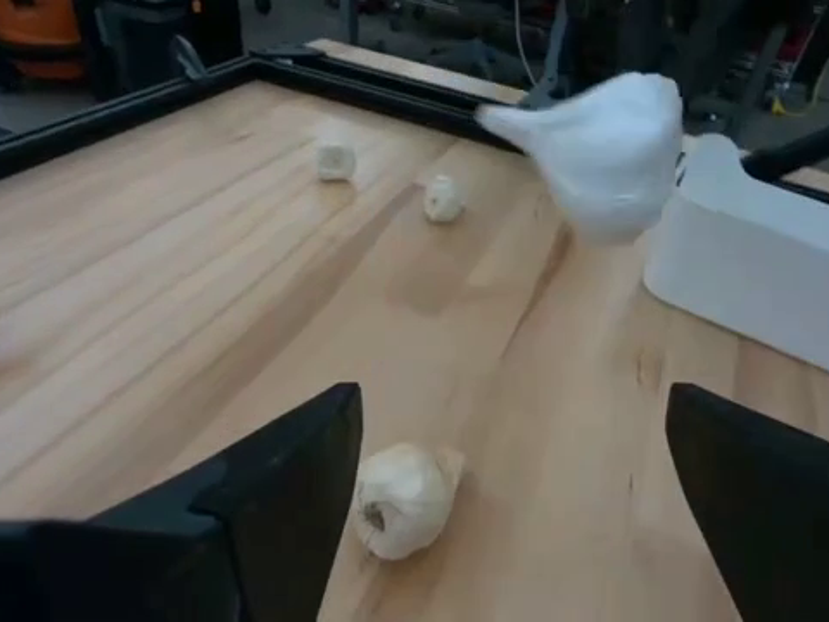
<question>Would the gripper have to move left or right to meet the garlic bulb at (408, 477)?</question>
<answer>The garlic bulb at (408, 477)? left.</answer>
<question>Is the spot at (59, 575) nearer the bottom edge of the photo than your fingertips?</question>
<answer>Yes.</answer>
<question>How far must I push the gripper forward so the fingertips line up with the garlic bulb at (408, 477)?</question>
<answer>About 8.4 centimeters.</answer>
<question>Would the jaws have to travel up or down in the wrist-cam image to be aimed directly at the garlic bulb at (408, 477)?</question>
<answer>Down, toward the garlic bulb at (408, 477).</answer>
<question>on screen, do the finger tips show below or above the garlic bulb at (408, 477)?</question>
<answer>The finger tips appear above the garlic bulb at (408, 477) in the photo.</answer>
